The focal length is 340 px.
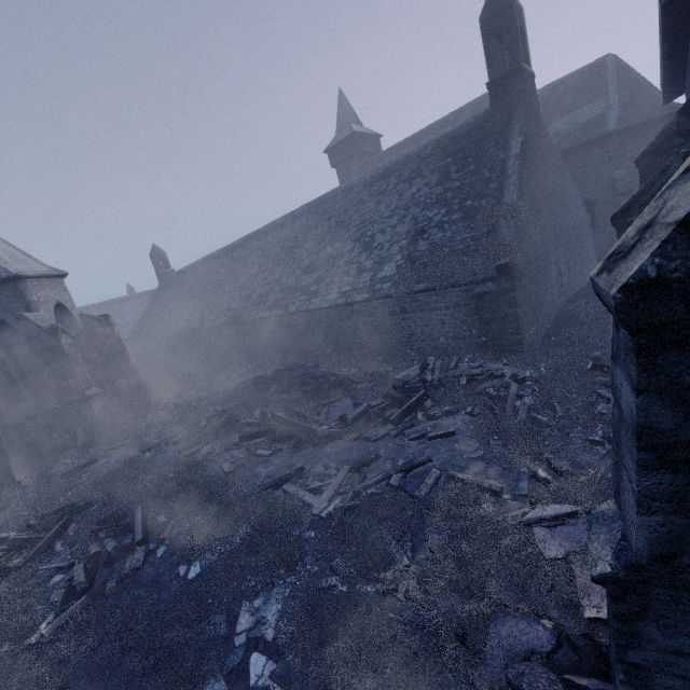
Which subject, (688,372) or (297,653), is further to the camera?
(297,653)

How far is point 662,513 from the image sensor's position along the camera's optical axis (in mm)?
1992

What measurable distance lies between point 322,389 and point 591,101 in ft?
77.1

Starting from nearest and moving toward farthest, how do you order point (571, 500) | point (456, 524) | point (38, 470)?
point (571, 500), point (456, 524), point (38, 470)

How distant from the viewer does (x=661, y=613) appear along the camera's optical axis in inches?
86.1

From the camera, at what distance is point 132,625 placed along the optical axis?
5.45 m

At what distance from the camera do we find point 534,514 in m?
5.16

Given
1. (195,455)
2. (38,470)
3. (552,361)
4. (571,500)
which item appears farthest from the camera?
(38,470)

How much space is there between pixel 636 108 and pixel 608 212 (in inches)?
214

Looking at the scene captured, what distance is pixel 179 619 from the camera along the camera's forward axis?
5.12m

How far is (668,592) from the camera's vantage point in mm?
2133

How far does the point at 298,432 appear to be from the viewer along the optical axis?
10.3 m

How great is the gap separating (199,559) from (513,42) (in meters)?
19.1

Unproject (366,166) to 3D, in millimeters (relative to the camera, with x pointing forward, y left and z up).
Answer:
(33250, -2026, 17196)

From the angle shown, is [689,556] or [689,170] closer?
[689,170]

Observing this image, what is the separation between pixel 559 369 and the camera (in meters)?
8.81

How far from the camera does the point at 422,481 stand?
688 centimetres

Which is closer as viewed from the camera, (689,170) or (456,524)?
(689,170)

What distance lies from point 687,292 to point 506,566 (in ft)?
13.7

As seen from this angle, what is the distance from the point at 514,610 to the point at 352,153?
3554 cm

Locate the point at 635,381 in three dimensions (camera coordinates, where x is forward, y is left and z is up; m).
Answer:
(1.83, -1.54, -0.19)

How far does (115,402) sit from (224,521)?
13.3 meters

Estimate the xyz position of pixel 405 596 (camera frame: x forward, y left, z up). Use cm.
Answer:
(461, -81, -336)
